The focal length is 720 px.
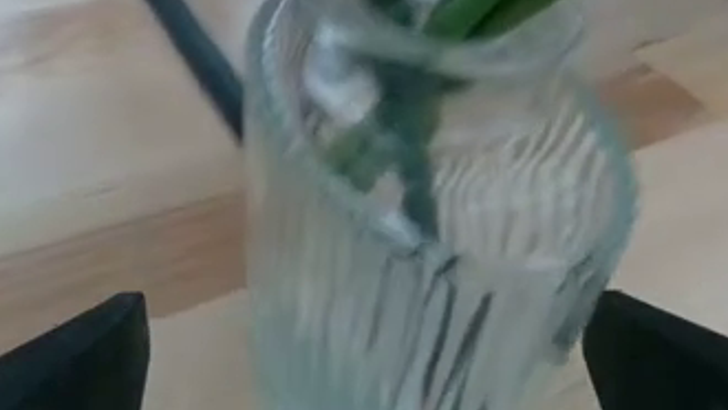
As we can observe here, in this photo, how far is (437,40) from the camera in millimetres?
93

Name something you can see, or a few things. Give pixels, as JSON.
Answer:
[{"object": "clear ribbed glass vase", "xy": [437, 305]}]

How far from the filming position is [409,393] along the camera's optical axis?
107 mm

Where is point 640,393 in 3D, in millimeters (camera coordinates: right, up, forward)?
(35, -24, 94)

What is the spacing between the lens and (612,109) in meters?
0.22

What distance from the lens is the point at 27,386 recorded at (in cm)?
7.1

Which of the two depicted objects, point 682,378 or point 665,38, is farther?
point 665,38

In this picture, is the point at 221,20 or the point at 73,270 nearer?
the point at 73,270

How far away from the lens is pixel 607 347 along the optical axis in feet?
0.34

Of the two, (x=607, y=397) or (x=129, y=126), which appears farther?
(x=129, y=126)

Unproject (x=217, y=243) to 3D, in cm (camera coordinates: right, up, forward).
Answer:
(-3.4, -0.9, 16.5)

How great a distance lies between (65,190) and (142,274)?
3.4 cm

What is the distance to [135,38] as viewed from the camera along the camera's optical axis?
8.62 inches

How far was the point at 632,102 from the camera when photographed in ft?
0.74

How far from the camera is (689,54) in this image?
25.0cm

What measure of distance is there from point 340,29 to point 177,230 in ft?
0.29

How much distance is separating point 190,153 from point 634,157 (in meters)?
0.12
